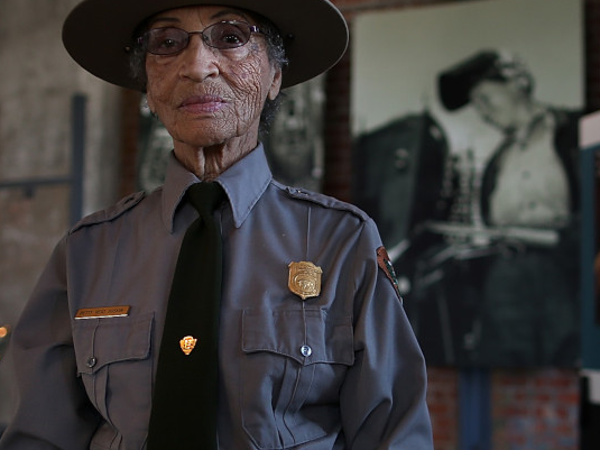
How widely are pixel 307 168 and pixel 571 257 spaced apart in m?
1.57

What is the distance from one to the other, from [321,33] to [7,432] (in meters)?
0.81

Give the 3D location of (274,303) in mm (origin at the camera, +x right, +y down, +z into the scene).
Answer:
(-37, 116, 1275)

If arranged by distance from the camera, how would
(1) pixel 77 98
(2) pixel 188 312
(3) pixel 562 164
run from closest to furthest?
(2) pixel 188 312 → (3) pixel 562 164 → (1) pixel 77 98

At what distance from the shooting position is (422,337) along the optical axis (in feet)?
15.4

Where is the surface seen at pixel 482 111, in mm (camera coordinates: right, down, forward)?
(976, -599, 4690)

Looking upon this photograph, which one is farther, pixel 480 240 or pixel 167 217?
pixel 480 240

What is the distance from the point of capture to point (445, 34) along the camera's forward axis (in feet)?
15.9

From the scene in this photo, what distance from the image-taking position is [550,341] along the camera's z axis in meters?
4.46

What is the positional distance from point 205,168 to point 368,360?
41 centimetres

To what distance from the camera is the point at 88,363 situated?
131cm

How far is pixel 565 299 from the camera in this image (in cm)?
443

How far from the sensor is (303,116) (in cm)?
515

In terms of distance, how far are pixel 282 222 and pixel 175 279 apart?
0.20m

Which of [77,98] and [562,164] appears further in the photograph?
[77,98]

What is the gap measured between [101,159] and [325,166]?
164cm

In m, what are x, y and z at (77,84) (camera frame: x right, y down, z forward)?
(-1.50, -0.94, 6.06)

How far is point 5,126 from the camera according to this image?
6.31 m

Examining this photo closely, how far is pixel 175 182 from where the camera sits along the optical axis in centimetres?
140

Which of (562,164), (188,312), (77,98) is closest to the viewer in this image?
(188,312)

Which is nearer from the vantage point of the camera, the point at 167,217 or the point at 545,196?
the point at 167,217

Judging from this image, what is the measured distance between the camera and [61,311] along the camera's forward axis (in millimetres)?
1391

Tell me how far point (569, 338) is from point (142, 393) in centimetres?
357
